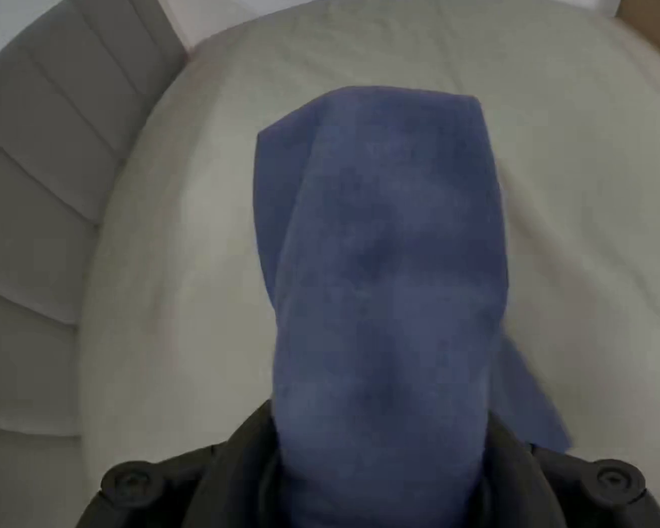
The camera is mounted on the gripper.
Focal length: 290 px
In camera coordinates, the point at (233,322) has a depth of 25 centimetres.
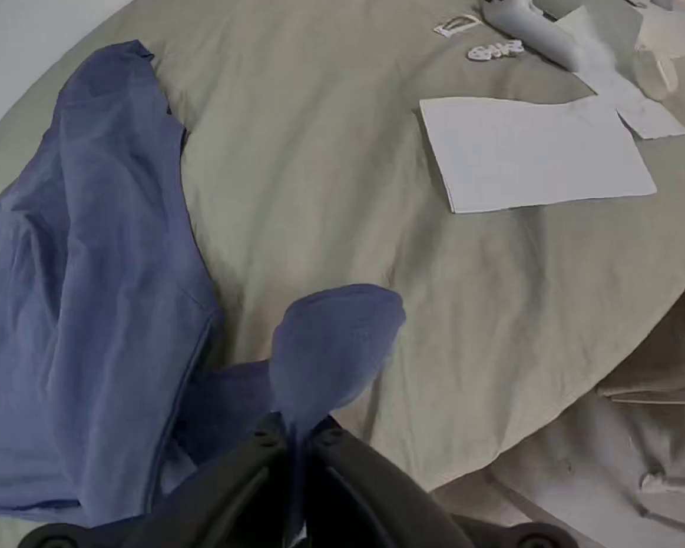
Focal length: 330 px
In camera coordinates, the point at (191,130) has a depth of 25 centimetres.
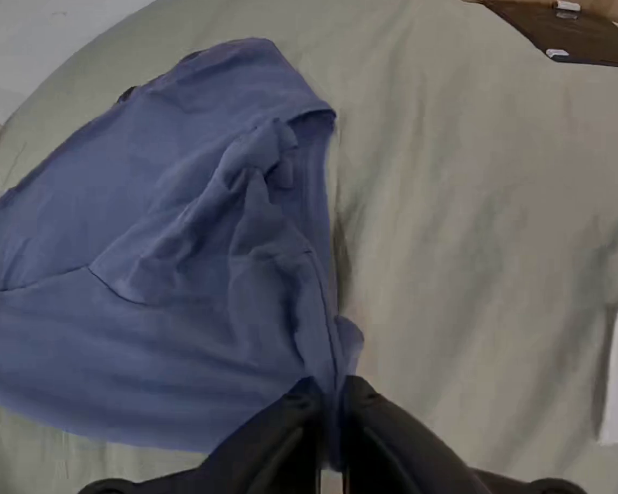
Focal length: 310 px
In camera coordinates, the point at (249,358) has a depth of 16 centimetres.
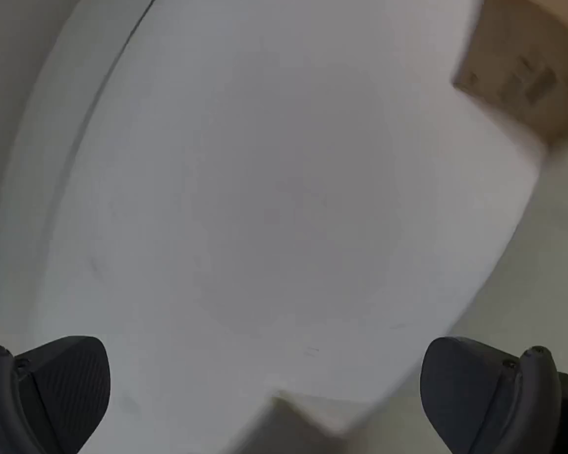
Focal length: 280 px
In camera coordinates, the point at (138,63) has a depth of 151 centimetres.
